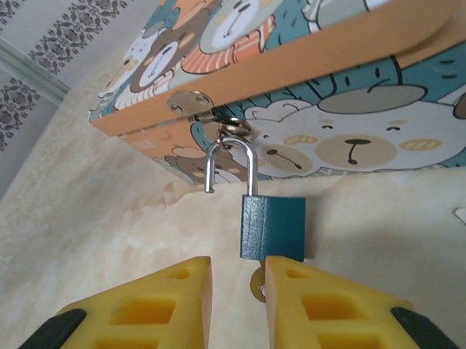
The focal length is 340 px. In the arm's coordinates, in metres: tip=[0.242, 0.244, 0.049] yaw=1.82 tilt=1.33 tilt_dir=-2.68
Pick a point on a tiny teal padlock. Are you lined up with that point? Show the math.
Tiny teal padlock: pixel (272, 221)
Going straight down, the gripper lands at: (320, 315)
Error right in the image ≈ -0.003 m
Error up in the image ≈ 0.030 m
Image right, in the arm's axes = (cos(yaw), sin(yaw)) = (cos(1.82), sin(1.82)) = (-0.247, 0.969)
Image up, in the arm's axes = (-sin(yaw), cos(yaw)) = (-0.969, -0.247)
Move = error right × image right + error up × image up = -0.003 × (-0.247, 0.969) + 0.030 × (-0.969, -0.247) = (-0.028, -0.010) m
New position = tip + move = (0.242, 0.244) + (-0.028, -0.010) = (0.214, 0.234) m
Distance to move = √((-0.028)² + (-0.010)²) = 0.030 m
Lined up (within 0.02 m)? 0.030 ≥ 0.02, so no
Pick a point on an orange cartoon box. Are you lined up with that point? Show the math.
Orange cartoon box: pixel (350, 43)
Going straight down, the gripper lands at: (320, 315)
Error right in the image ≈ 0.054 m
Error up in the image ≈ 0.033 m
Image right, in the arm's axes = (cos(yaw), sin(yaw)) = (cos(1.82), sin(1.82)) = (-0.247, 0.969)
Image up, in the arm's axes = (-sin(yaw), cos(yaw)) = (-0.969, -0.247)
Move = error right × image right + error up × image up = 0.054 × (-0.247, 0.969) + 0.033 × (-0.969, -0.247) = (-0.045, 0.044) m
New position = tip + move = (0.242, 0.244) + (-0.045, 0.044) = (0.197, 0.288) m
Distance to move = √((-0.045)² + 0.044²) = 0.063 m
Lined up (within 0.02 m)? 0.063 ≥ 0.02, so no
